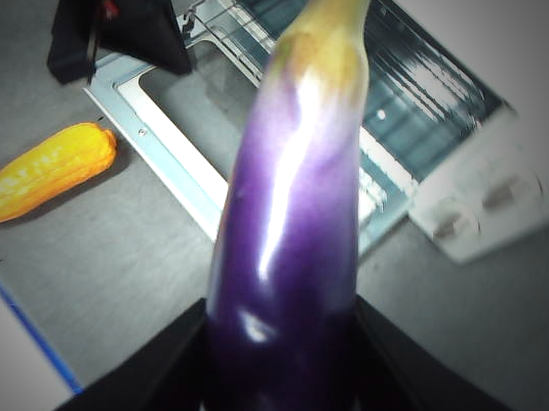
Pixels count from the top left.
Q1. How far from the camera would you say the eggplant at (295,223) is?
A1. It's about 8.8 centimetres away.

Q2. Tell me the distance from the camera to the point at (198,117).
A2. The camera is 47.0 centimetres from the point at (198,117).

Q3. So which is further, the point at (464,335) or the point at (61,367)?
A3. The point at (464,335) is farther.

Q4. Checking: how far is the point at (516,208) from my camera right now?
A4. It's roughly 32.3 centimetres from the lens.

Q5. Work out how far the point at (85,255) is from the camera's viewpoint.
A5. It's about 40.5 centimetres away.

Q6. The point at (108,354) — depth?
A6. 38.1 centimetres or so.

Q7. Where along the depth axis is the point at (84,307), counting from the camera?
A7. Its depth is about 39.1 centimetres.

